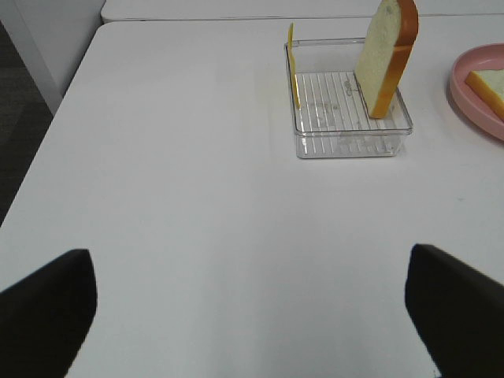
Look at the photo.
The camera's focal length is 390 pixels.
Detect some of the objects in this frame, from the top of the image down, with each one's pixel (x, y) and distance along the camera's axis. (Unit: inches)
- bread slice: [392, 32], 17.7 in
- pink plate: [491, 56], 22.6 in
- bread slice: [488, 85], 20.4 in

